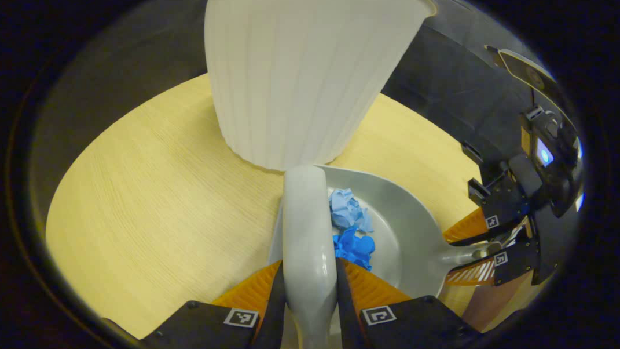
Q: closest to cam between the broom at (308, 240) and the spot at (187, 230)?
A: It looks like the broom at (308, 240) is nearer.
Q: Which object lies further away from the lens, the spot at (185, 225) or the spot at (206, 176)?
A: Looks like the spot at (206, 176).
